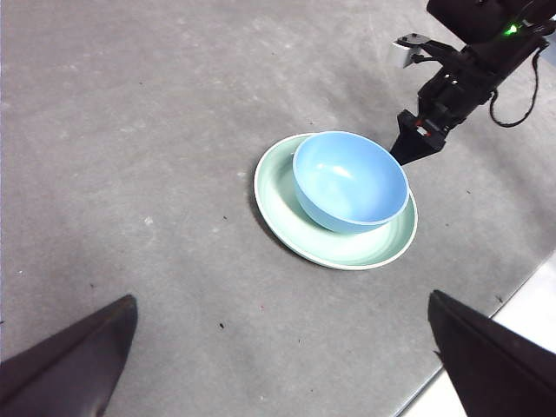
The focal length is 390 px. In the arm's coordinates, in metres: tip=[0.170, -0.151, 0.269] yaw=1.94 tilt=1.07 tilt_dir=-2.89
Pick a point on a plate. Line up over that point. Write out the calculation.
Plate: pixel (282, 204)
Spot straight below the gripper: below the picture
Error right in the picture: about 0.043 m
Error up in the picture: about 0.247 m
Picture right, in the arm's axes = (cos(yaw), sin(yaw)) = (cos(1.94), sin(1.94)) = (-0.361, 0.933)
Picture up, in the arm's axes = (-sin(yaw), cos(yaw)) = (-0.933, -0.361)
Move = error right * picture right + error up * picture up = 0.043 * (-0.361, 0.933) + 0.247 * (-0.933, -0.361) = (-0.246, -0.049) m
Target = tip + move = (0.170, -0.151) + (-0.246, -0.049) = (-0.076, -0.200) m
Distance to move = sqrt((-0.246)^2 + (-0.049)^2) = 0.251 m
Lined up before moving (within 0.02 m)? 0.251 >= 0.02, so no
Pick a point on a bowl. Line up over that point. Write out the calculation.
Bowl: pixel (349, 180)
Spot straight below the gripper: below the picture
Error right in the picture: about 0.129 m
Error up in the picture: about 0.295 m
Picture right, in the arm's axes = (cos(yaw), sin(yaw)) = (cos(1.94), sin(1.94)) = (-0.361, 0.933)
Picture up, in the arm's axes = (-sin(yaw), cos(yaw)) = (-0.933, -0.361)
Move = error right * picture right + error up * picture up = 0.129 * (-0.361, 0.933) + 0.295 * (-0.933, -0.361) = (-0.322, 0.014) m
Target = tip + move = (0.170, -0.151) + (-0.322, 0.014) = (-0.152, -0.137) m
Distance to move = sqrt((-0.322)^2 + 0.014^2) = 0.322 m
Lined up before moving (within 0.02 m)? 0.322 >= 0.02, so no
